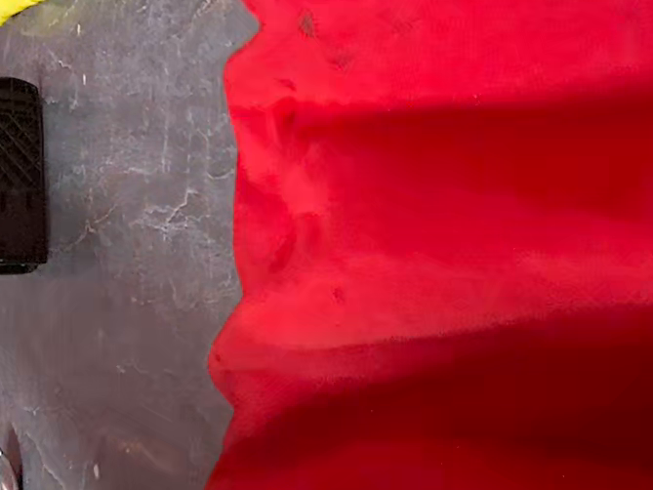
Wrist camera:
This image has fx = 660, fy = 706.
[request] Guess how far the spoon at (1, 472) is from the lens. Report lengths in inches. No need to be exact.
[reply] The depth of the spoon at (1, 472) is 16 in.
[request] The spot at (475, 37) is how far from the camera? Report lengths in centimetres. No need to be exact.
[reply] The spot at (475, 37) lies at roughly 11 cm from the camera.
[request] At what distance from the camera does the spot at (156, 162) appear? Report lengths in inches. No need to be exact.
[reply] The estimated depth of the spot at (156, 162) from the camera is 11 in.
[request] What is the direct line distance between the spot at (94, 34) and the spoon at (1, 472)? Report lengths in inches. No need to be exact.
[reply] The distance from the spot at (94, 34) to the spoon at (1, 472) is 10 in.
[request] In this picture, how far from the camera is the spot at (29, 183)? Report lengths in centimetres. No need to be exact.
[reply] Seen from the camera, the spot at (29, 183) lies at a depth of 39 cm.
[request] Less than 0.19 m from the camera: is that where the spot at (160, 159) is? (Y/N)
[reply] N
